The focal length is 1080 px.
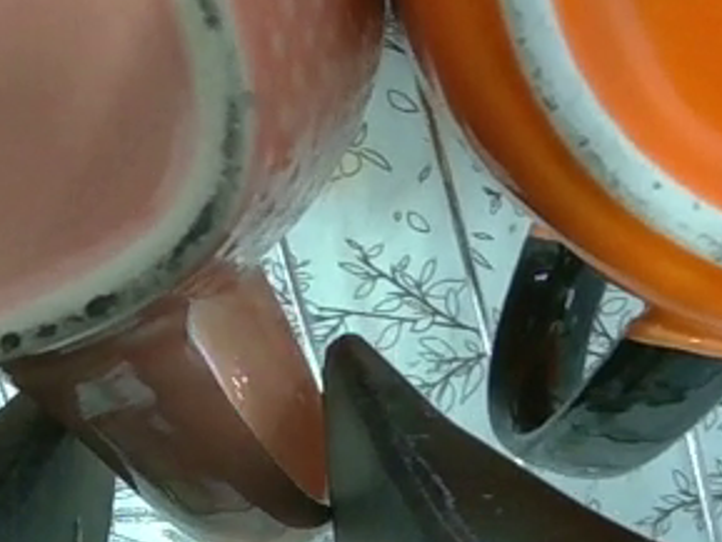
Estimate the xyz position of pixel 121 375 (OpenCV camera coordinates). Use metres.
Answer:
(-0.024, 0.010, 0.104)

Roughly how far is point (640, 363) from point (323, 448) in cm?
3.7

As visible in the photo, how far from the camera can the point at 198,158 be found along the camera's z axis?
8.7 cm

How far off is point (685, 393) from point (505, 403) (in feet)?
0.126

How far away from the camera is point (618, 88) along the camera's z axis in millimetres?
96

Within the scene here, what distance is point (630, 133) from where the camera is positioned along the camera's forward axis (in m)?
0.097

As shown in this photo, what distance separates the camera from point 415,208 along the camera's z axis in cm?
21.4

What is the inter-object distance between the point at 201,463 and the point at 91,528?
18 millimetres

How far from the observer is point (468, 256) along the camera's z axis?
8.51 inches

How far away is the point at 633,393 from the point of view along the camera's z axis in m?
0.117

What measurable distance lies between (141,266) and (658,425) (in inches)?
2.40

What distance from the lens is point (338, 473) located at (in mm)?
125

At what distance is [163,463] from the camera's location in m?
0.112

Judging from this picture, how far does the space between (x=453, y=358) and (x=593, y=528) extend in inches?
5.39

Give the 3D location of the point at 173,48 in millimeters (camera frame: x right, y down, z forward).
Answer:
(-15, -18, 84)

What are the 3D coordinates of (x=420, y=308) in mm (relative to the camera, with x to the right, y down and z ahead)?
(11, 7, 219)

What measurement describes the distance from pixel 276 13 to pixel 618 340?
50 mm

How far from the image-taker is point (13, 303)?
8.8 cm
